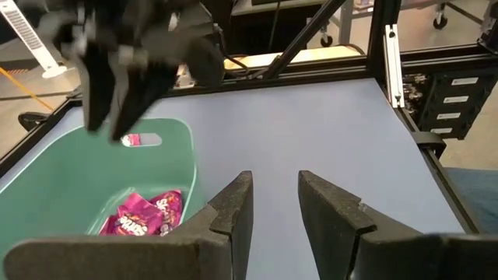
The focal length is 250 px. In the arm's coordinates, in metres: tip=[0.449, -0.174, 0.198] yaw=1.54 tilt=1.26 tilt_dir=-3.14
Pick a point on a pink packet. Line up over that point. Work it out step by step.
Pink packet: at (166, 201)
Going straight down, the gripper lands: below the image
Offset right in the image ~ -0.150 m
Offset up in the image ~ 0.149 m
Image right, in the arm's axes = (cos(yaw), sin(yaw)) = (cos(1.54), sin(1.54)) = (0.031, 1.000)
Image up, in the arm's axes = (-sin(yaw), cos(yaw)) = (-1.000, 0.031)
Move = offset right * image right + offset up * image up = -0.150 * (0.031, 1.000) + 0.149 * (-1.000, 0.031) = (-0.154, -0.145) m
Goal = tip + move = (0.449, -0.174) + (-0.154, -0.145) = (0.295, -0.319) m
Distance to move = sqrt((-0.154)**2 + (-0.145)**2) = 0.212 m
Lined up to begin with (within 0.02 m)? 0.212 >= 0.02, so no
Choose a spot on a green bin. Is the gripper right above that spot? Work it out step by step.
Green bin: at (61, 197)
Going straight down, the gripper lands: below the image
Offset right in the image ~ -0.266 m
Offset up in the image ~ 0.128 m
Image right, in the arm's axes = (cos(yaw), sin(yaw)) = (cos(1.54), sin(1.54)) = (0.031, 1.000)
Image up, in the arm's axes = (-sin(yaw), cos(yaw)) = (-1.000, 0.031)
Move = offset right * image right + offset up * image up = -0.266 * (0.031, 1.000) + 0.128 * (-1.000, 0.031) = (-0.136, -0.262) m
Goal = tip + move = (0.449, -0.174) + (-0.136, -0.262) = (0.313, -0.436) m
Distance to move = sqrt((-0.136)**2 + (-0.262)**2) = 0.295 m
Lined up (within 0.02 m)? 0.295 >= 0.02, so no
